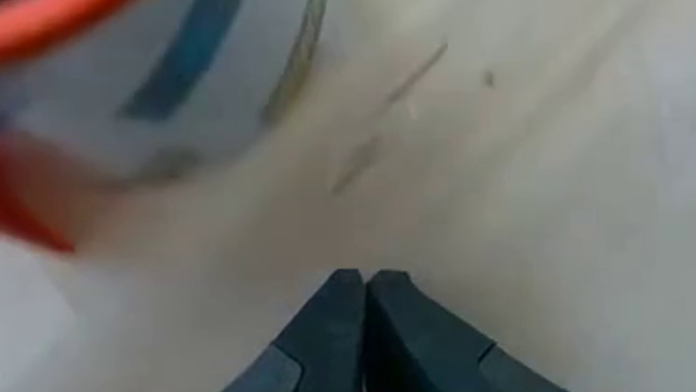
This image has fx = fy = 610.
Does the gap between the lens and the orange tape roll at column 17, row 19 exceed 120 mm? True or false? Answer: False.
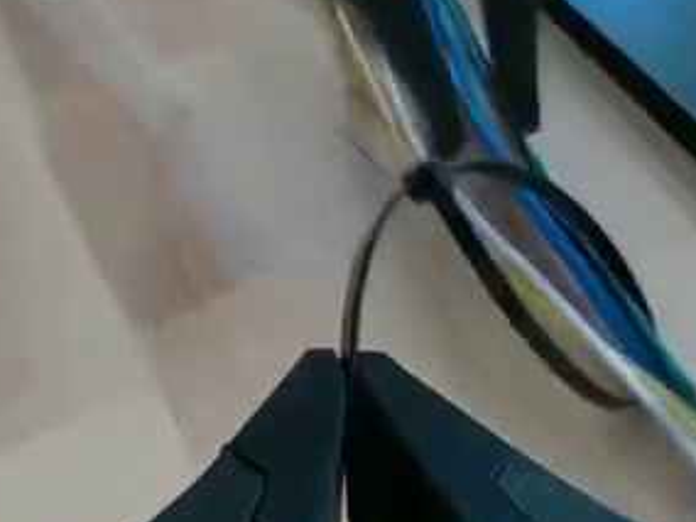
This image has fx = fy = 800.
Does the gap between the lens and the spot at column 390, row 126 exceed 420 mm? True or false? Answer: False.
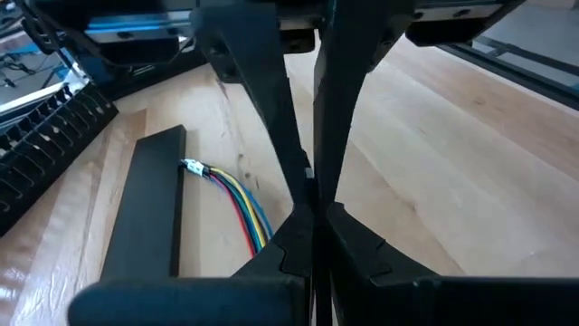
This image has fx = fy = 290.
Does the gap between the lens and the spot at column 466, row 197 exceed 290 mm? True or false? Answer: False.
